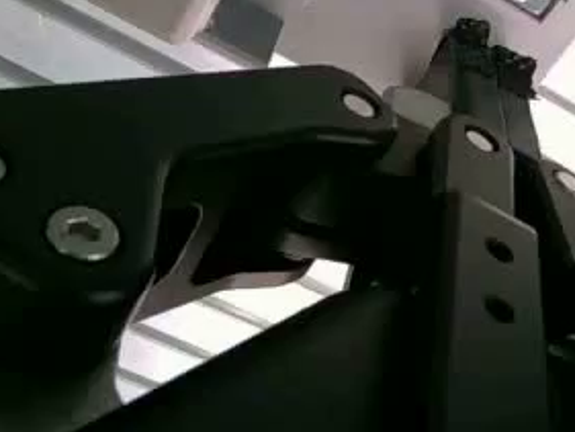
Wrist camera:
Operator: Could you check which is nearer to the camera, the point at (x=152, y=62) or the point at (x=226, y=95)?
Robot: the point at (x=226, y=95)
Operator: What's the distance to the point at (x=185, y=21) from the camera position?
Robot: 7.6 inches
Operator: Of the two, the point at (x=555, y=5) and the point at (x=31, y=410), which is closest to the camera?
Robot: the point at (x=31, y=410)
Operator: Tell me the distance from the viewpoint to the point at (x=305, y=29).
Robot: 13.4 inches
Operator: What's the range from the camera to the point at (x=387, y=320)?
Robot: 3.4 inches
